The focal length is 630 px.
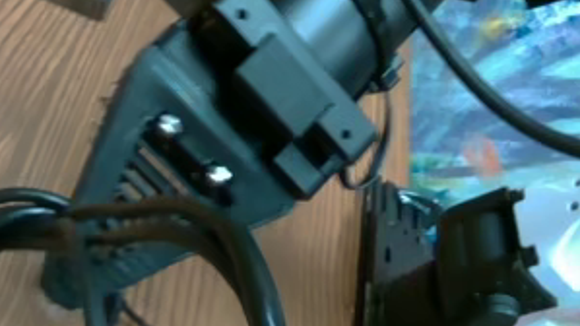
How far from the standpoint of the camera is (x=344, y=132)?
0.191 meters

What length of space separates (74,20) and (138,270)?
37.2 centimetres

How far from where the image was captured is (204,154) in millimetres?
198

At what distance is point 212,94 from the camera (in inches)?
7.61

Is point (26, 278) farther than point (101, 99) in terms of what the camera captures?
No

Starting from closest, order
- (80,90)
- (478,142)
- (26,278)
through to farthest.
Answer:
(26,278) → (80,90) → (478,142)

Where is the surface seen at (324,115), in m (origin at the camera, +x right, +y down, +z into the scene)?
(0.010, -0.014, 0.187)

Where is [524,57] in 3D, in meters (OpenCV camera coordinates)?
(0.365, -0.163, 0.991)

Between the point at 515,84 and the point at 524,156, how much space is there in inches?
6.42

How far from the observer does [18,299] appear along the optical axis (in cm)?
37.3

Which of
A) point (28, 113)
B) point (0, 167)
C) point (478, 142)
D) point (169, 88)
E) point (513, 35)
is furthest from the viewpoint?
point (478, 142)

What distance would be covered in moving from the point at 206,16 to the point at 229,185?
5.2 cm

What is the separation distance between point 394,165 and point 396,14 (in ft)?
1.492

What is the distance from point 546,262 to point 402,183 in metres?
0.282

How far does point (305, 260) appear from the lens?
52.2 cm

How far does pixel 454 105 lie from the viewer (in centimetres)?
108.1

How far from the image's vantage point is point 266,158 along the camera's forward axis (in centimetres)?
19.9

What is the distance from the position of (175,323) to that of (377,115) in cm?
36.2

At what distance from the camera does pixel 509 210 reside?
0.418m

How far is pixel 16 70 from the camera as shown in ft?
1.503

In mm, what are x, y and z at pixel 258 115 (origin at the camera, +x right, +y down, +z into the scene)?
(-9, -14, 195)

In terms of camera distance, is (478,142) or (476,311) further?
(478,142)

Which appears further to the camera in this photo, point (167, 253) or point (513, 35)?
point (513, 35)
